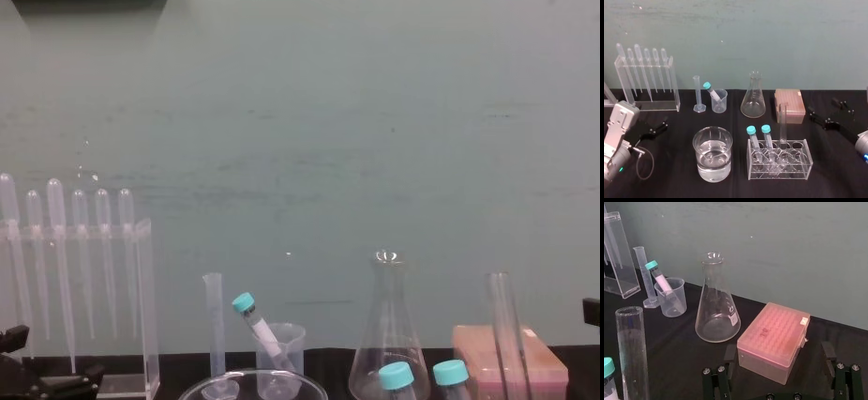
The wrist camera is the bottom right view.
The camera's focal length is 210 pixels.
1. How wide is the pink tip box at column 772, row 340, so I know how far to open the claw? In mm, please. Answer in JSON.
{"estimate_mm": 87}
2. What is the distance between the camera and the pink tip box at column 772, row 340? In mm, please. Answer in JSON.
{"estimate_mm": 318}
3. What is the longest measurement of the pink tip box at column 772, row 340? In mm, please. Answer in JSON.
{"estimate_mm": 125}
